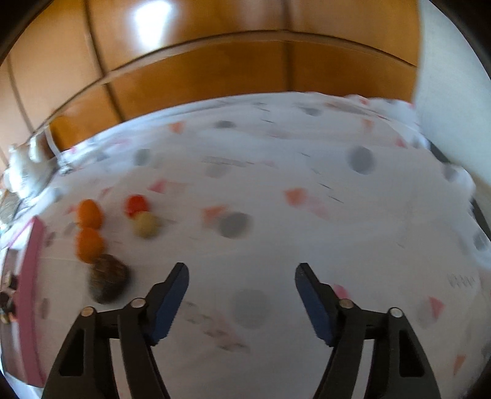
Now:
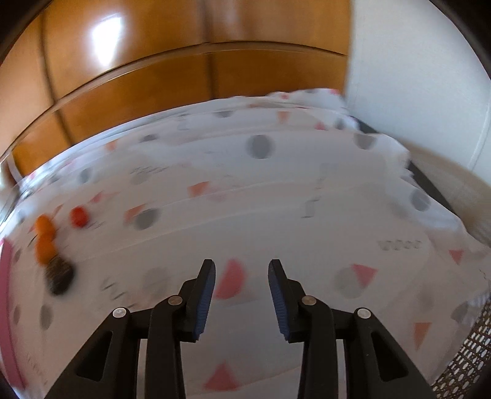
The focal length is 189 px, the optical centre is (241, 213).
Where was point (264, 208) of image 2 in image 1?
[366, 231]
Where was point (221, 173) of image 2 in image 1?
[317, 180]
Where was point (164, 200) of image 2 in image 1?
[254, 204]
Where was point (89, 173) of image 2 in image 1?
[147, 155]
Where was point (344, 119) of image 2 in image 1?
[419, 137]
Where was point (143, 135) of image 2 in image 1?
[216, 120]
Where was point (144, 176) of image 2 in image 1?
[222, 169]
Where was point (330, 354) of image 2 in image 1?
on the gripper
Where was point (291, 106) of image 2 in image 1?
[372, 114]
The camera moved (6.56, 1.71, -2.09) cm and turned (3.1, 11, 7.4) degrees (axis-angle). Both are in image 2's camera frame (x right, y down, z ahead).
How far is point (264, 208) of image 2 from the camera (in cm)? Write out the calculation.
Same point in image 1: (366, 231)
Lens distortion: too large to triangulate
Estimated depth ≈ 19.0 cm
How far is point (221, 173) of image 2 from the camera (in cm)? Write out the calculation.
Same point in image 1: (317, 180)
Lens distortion: too large to triangulate
Estimated depth ≈ 23.2 cm
